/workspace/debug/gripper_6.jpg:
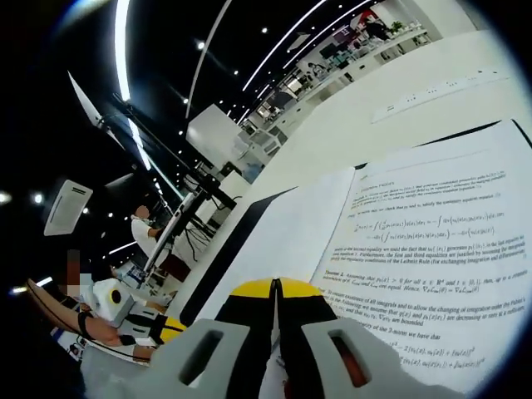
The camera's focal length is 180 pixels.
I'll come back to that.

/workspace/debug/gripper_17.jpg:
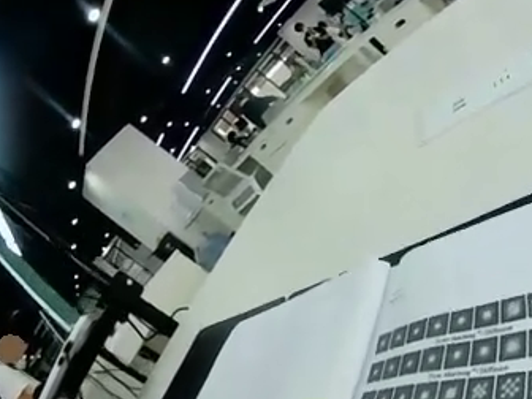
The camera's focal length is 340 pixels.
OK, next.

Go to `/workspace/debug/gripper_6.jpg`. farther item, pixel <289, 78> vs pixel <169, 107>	Pixel <289, 78>
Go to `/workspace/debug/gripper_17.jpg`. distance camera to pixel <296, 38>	16.3 feet
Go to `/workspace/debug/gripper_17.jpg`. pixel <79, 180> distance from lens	14.5 feet
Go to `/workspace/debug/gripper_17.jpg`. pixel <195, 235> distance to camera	13.7 feet
